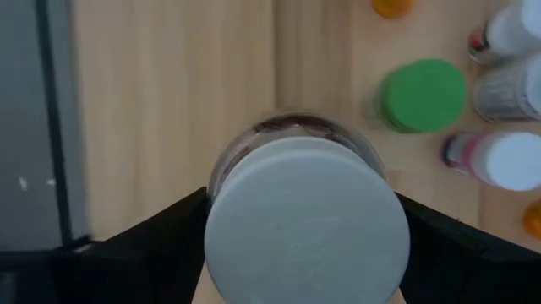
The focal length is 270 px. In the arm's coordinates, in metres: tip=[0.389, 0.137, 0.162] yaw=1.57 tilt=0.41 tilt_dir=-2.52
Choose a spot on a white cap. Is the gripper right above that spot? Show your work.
White cap: at (307, 235)
Where the gripper would land: (297, 202)
Gap right in the picture ≈ 0.009 m
Gap up in the picture ≈ 0.000 m
Picture right, in the arm's axes = (cos(yaw), sin(yaw)) = (cos(1.57), sin(1.57)) = (0.001, 1.000)
Picture up, in the arm's axes = (-sin(yaw), cos(yaw)) = (-1.000, 0.001)
Move = gap right * picture right + gap up * picture up = 0.009 * (0.001, 1.000) + 0.000 * (-1.000, 0.001) = (0.000, 0.009) m
Goal = tip + move = (0.389, 0.137) + (0.000, 0.009) = (0.389, 0.146) m
Distance to move = sqrt(0.000^2 + 0.009^2) = 0.009 m
Lined up (within 0.02 m)? 0.009 < 0.02, so yes
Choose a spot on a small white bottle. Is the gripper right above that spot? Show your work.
Small white bottle: at (505, 39)
Where the gripper would land: (297, 202)
Gap right in the picture ≈ 0.132 m
Gap up in the picture ≈ 0.101 m
Picture right, in the arm's axes = (cos(yaw), sin(yaw)) = (cos(1.57), sin(1.57)) = (0.001, 1.000)
Picture up, in the arm's axes = (-sin(yaw), cos(yaw)) = (-1.000, 0.001)
Move = gap right * picture right + gap up * picture up = 0.132 * (0.001, 1.000) + 0.101 * (-1.000, 0.001) = (-0.101, 0.132) m
Goal = tip + move = (0.389, 0.137) + (-0.101, 0.132) = (0.288, 0.269) m
Distance to move = sqrt((-0.101)^2 + 0.132^2) = 0.166 m
Lined up (within 0.02 m)? 0.166 >= 0.02, so no
